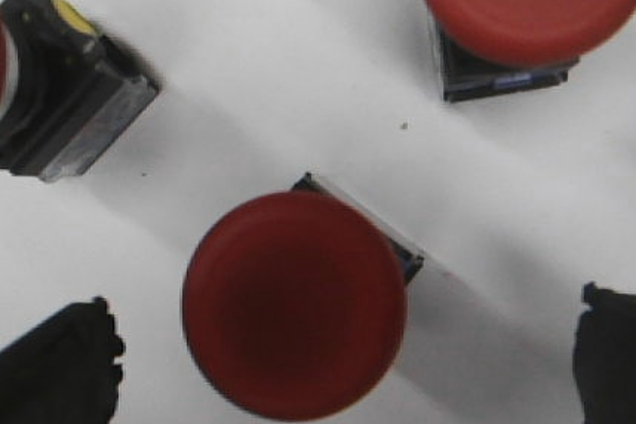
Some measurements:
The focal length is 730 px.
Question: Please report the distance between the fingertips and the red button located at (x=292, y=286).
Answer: 0.019 m

